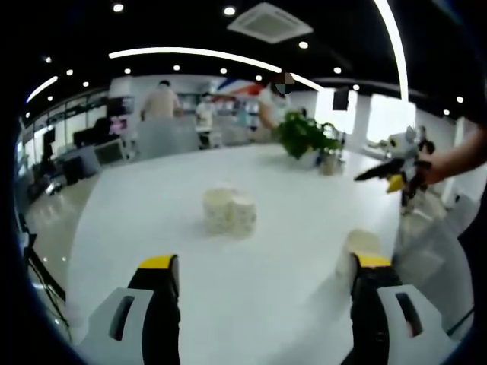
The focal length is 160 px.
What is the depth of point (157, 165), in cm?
77.2
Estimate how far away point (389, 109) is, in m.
3.466
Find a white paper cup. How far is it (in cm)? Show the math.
Pixel: (244, 212)
Endpoints: (231, 215), (256, 215)
Size in pixels = 256 - 231 = 25 px
Real size ~ 5.2 cm
Distance from the camera = focal length * real size / size in pixels = 160 * 5.2 / 25 = 33.3 cm
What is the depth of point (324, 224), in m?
0.413
